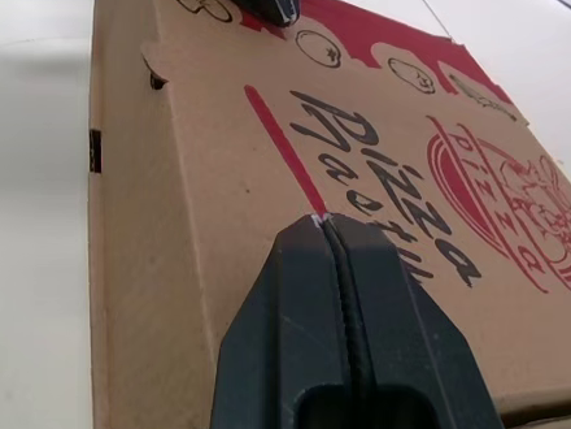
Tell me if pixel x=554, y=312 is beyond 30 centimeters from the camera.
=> nope
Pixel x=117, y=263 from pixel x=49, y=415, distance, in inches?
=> about 1.9 inches
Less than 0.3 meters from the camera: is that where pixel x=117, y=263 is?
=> yep
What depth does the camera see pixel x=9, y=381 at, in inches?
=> about 5.7 inches
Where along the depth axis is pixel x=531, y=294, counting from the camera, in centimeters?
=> about 14.9 centimeters
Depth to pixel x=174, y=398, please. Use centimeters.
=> about 9.1 centimeters
